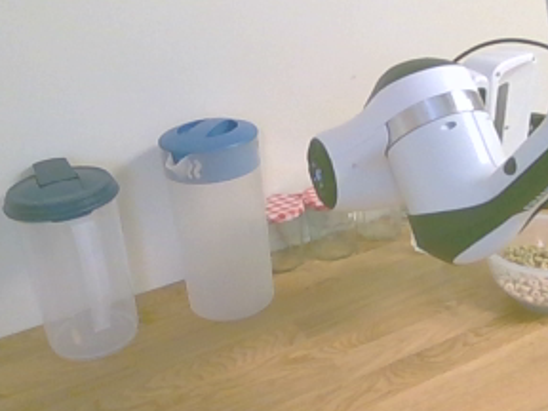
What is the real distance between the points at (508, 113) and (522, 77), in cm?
3.9
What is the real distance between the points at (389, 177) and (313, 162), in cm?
7.3
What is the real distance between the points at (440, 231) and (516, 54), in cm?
24.8
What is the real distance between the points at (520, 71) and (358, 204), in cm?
23.0
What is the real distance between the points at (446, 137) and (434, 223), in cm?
7.1
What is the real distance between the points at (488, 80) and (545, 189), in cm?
21.4
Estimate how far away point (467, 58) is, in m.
0.769
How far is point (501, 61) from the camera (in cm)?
74.8
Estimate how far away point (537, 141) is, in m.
0.538
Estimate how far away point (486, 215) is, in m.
0.589
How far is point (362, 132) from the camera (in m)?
0.660
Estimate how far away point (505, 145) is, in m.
0.803
